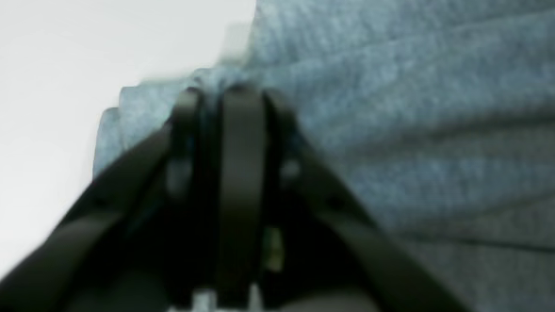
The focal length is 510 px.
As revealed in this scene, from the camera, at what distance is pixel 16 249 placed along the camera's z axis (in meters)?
0.192

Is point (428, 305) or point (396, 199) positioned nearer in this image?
point (428, 305)

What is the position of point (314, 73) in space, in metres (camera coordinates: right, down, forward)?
(0.012, -0.028, 0.173)

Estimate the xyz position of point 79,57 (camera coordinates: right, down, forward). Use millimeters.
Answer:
(-76, -38, 190)

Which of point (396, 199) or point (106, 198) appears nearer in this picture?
point (106, 198)

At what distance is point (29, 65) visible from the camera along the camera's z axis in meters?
0.189

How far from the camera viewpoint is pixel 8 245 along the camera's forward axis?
192mm

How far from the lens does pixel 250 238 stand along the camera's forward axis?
0.096 meters

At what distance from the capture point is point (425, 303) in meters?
0.069

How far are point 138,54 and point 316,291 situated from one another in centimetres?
13.5

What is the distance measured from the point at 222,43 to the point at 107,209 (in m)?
0.123

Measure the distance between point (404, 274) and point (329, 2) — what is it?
136 millimetres

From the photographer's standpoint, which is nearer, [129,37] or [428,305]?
[428,305]

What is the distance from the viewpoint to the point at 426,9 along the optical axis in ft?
0.626

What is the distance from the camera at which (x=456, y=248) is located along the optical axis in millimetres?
177

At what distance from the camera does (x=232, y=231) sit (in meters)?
0.095

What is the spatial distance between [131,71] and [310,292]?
0.132 metres

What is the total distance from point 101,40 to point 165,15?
26 millimetres

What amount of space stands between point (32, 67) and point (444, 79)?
5.98 inches

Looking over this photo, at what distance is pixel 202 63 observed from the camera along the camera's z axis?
19.4 centimetres

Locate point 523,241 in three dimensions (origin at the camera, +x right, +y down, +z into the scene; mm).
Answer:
(82, 29, 180)
